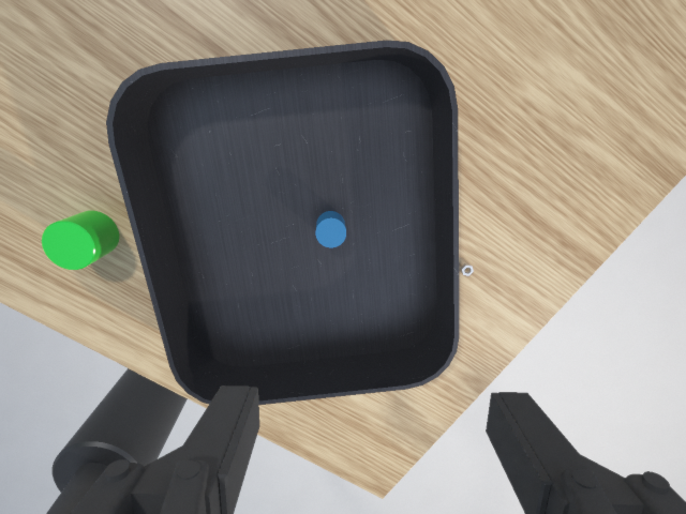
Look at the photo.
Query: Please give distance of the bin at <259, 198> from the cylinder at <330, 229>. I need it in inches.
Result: About 2.7 inches.
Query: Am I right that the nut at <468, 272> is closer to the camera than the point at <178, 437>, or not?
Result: Yep.
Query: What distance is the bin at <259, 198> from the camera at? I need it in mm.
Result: About 342 millimeters.
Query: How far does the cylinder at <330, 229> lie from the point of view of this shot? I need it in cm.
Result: About 32.5 centimeters.
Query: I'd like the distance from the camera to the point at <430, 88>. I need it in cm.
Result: About 30.8 centimeters.
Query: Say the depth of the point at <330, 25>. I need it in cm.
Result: About 30.6 centimeters.
